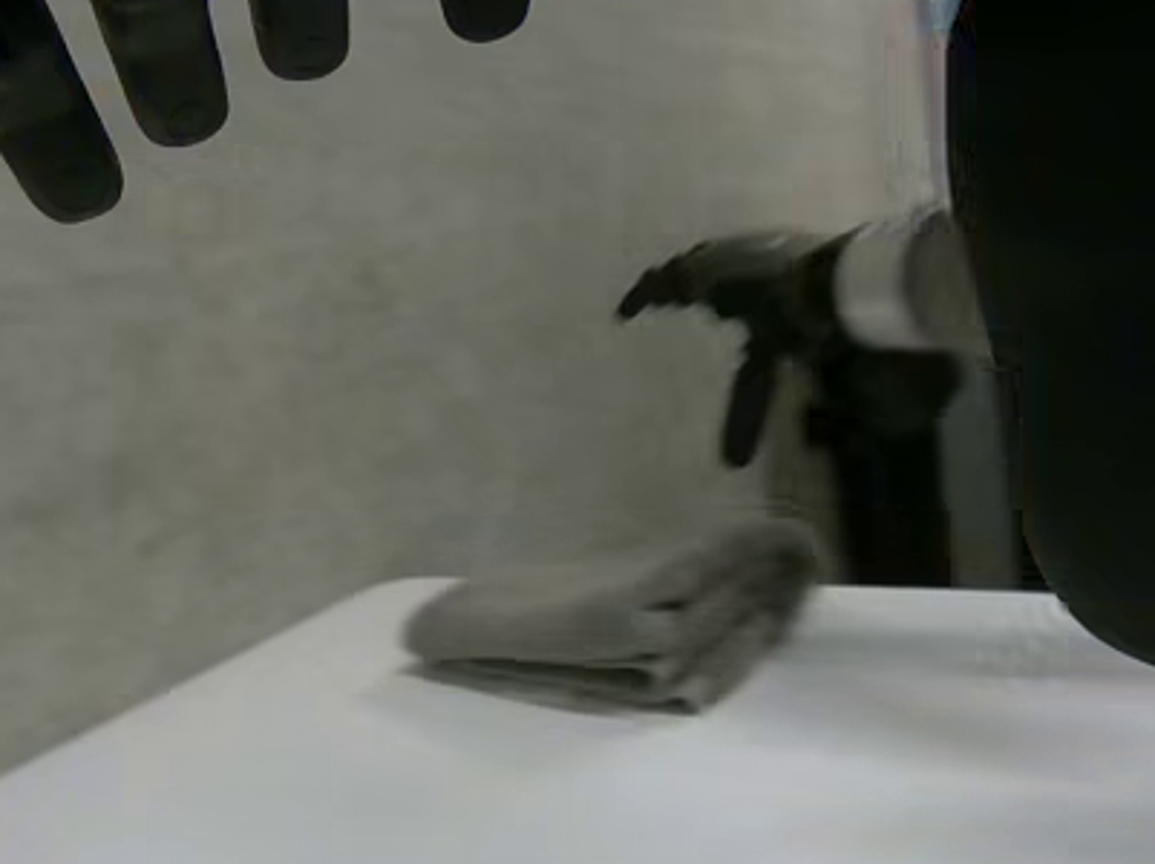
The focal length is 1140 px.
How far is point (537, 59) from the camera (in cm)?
126.2
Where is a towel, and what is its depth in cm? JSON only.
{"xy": [661, 629], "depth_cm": 61.6}
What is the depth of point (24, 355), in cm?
75.2
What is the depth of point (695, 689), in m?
0.631
